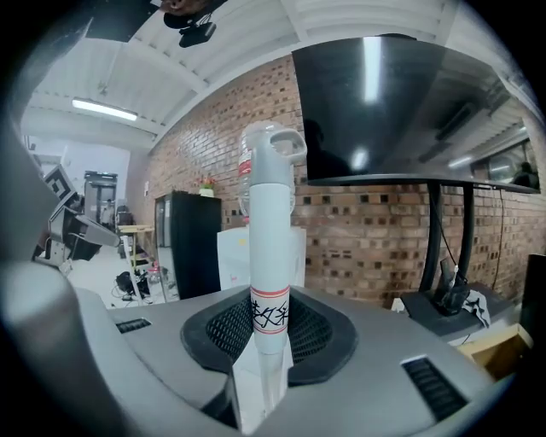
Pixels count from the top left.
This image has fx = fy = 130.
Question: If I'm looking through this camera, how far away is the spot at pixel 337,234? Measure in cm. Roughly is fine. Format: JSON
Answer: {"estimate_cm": 68}

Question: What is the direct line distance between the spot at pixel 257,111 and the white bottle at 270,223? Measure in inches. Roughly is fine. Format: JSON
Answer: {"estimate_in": 48}

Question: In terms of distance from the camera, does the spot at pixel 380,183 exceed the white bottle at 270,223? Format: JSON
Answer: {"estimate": true}

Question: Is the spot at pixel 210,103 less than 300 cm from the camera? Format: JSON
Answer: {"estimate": true}

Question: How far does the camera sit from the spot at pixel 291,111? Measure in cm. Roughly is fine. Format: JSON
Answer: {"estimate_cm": 77}

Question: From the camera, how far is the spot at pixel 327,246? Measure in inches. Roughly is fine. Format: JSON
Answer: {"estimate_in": 28}

